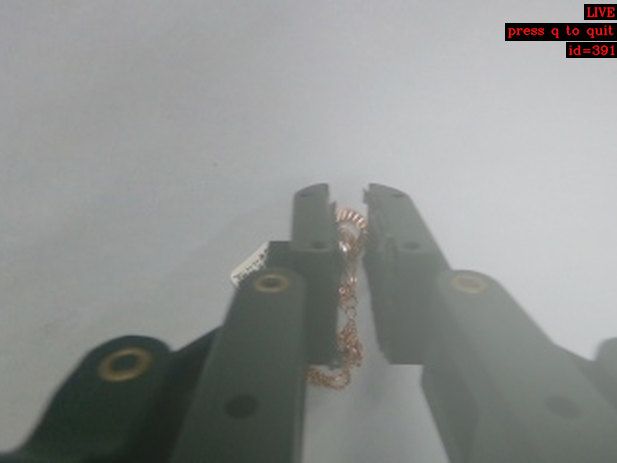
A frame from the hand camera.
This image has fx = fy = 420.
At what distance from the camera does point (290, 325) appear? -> 6.5 cm.
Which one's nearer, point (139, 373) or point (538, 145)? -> Point (139, 373).
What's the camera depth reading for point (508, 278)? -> 11.3 cm.
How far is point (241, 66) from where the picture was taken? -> 12.7 cm.
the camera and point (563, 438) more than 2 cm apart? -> Yes.
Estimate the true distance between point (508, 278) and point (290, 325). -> 7.4 cm.
